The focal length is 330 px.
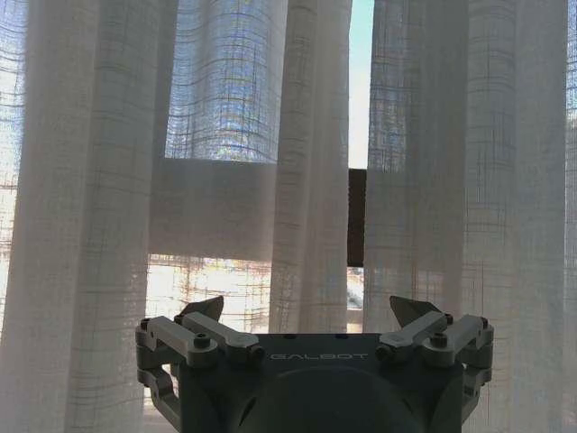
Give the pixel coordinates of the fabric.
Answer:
(109,180)

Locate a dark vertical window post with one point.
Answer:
[358, 217]

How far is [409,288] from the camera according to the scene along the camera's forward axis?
0.441m
